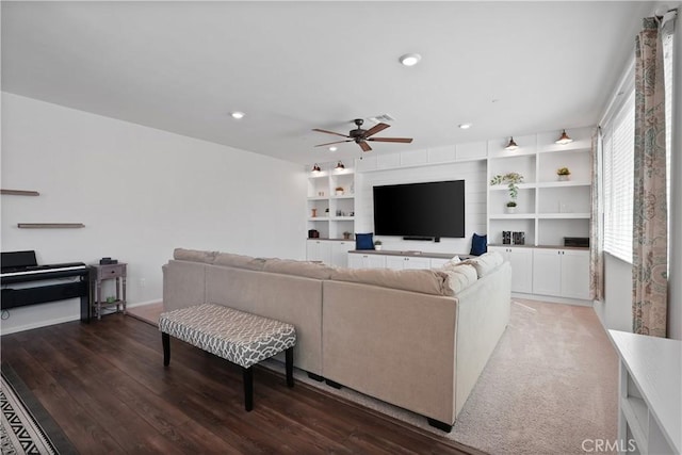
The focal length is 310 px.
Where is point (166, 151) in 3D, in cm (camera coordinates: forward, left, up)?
(492, 276, 120)

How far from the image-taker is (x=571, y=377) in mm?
2471

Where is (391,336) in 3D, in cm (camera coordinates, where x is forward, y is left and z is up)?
(199, -32, -70)

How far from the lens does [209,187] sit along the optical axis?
219 inches

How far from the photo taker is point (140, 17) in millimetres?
2199

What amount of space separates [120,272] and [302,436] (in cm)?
355

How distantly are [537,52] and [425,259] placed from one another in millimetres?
3617

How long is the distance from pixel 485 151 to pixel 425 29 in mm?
3661

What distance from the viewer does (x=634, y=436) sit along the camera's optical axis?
42.1 inches

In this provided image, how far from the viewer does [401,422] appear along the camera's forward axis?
6.27 ft

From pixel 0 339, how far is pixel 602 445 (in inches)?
208

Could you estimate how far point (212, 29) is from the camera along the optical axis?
2.33 m

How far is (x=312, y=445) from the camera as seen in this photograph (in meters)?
1.71

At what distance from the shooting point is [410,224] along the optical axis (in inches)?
249

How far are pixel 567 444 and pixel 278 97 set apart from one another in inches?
150

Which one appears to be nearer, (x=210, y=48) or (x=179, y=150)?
(x=210, y=48)

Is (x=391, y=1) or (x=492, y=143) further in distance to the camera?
(x=492, y=143)

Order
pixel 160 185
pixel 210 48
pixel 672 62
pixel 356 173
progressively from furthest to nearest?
pixel 356 173 > pixel 160 185 > pixel 210 48 > pixel 672 62

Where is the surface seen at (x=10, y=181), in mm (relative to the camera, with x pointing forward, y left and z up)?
(3508, 3736, 517)

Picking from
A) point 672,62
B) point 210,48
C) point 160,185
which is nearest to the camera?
point 672,62

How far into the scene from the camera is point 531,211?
5.27 metres

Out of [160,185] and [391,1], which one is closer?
[391,1]

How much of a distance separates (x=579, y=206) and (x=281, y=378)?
5139 millimetres
